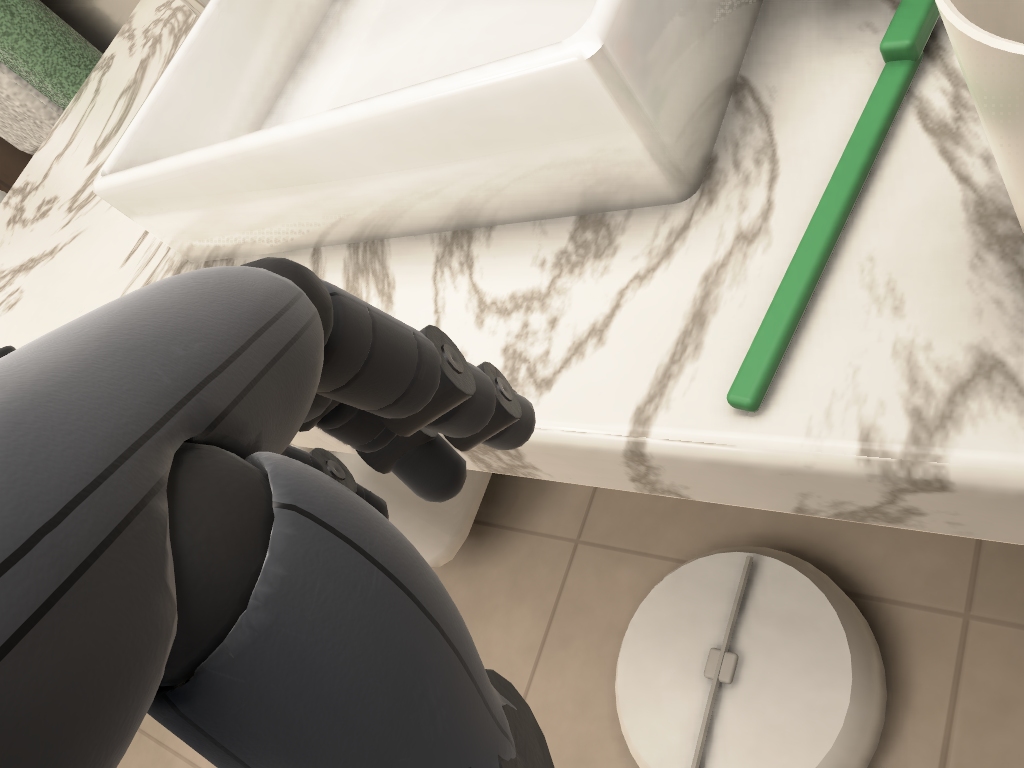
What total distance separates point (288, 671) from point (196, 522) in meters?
0.017

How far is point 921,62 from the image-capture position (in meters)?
0.343

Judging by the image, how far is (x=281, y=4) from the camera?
2.347 feet

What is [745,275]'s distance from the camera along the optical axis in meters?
0.340

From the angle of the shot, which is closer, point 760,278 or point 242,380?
point 242,380

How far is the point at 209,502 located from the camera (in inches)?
3.24

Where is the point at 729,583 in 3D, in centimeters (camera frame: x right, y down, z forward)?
(29.7, 27.3, 116.8)

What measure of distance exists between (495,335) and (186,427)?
0.326 m

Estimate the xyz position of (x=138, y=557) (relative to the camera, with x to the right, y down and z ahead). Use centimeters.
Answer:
(-3.1, 1.5, 7.2)

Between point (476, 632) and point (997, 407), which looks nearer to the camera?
point (997, 407)

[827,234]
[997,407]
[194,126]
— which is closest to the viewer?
[997,407]

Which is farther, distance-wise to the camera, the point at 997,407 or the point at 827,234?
the point at 827,234

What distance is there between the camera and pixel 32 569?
0.207 feet

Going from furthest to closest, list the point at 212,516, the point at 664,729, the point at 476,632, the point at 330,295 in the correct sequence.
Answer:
1. the point at 476,632
2. the point at 664,729
3. the point at 330,295
4. the point at 212,516

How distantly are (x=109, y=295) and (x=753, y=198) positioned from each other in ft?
1.925

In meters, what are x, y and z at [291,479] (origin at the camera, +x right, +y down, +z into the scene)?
(-0.023, 0.010, 0.089)

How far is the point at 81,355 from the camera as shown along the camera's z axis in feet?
0.282

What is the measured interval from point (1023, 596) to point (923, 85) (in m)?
0.909

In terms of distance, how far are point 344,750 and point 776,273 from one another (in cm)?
28.4

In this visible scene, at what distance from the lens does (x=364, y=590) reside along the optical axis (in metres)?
0.088

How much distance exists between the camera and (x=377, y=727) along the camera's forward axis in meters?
0.088

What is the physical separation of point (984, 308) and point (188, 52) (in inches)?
23.53

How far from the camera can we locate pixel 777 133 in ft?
1.212
